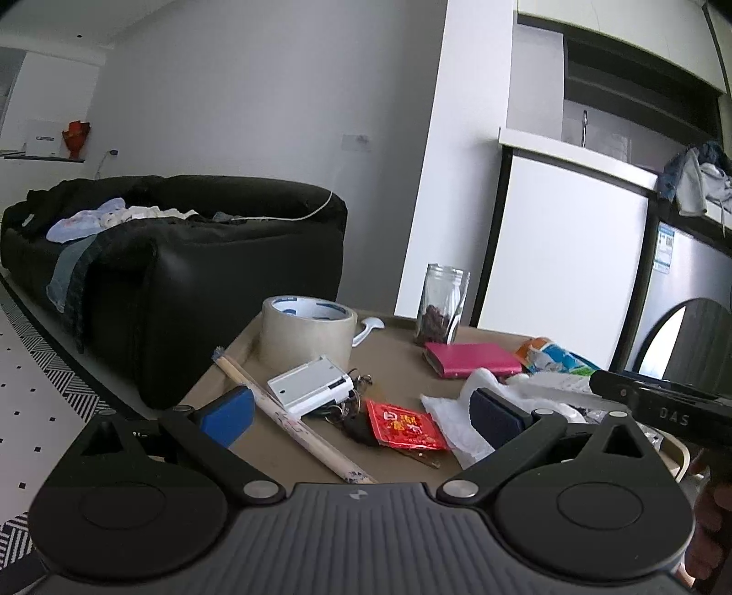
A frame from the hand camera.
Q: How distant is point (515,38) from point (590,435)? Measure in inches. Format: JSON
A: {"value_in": 65.5}
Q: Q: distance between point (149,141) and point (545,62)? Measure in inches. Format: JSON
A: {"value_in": 106.9}
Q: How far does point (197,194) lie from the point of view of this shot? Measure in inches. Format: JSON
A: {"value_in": 62.0}
